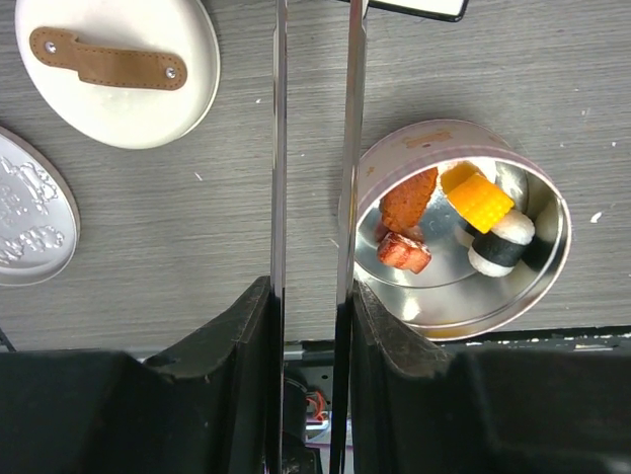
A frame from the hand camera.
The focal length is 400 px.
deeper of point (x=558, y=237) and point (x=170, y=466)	point (x=558, y=237)
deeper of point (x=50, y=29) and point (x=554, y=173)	point (x=554, y=173)
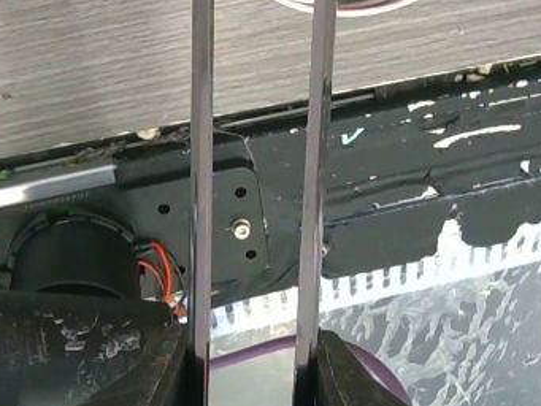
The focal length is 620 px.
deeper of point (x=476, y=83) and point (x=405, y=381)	point (x=405, y=381)
